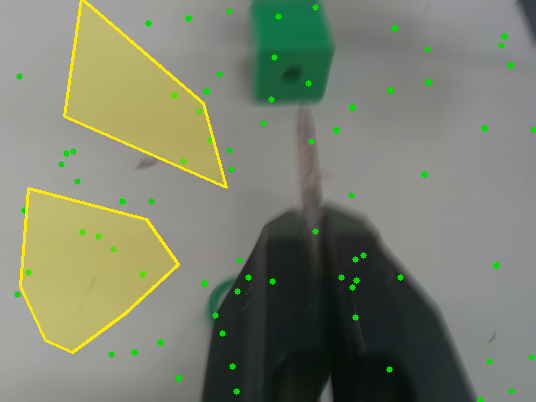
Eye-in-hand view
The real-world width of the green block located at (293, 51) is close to 28 mm.
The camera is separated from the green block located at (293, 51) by 151 mm.
